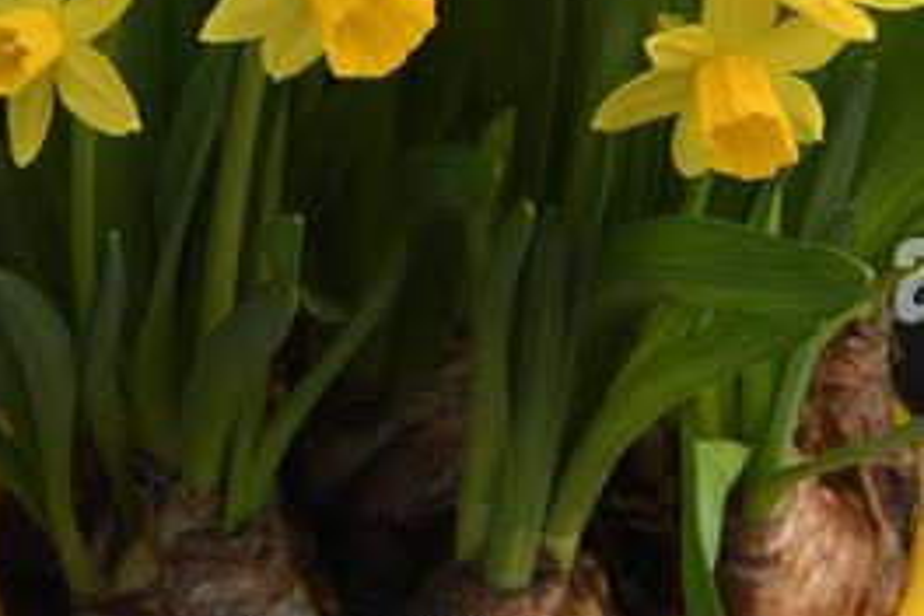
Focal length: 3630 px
The straight-line distance between the green leaf @ (173, 243) and the narrow strap-shaped leaf @ (491, 379) is 7.4 cm.
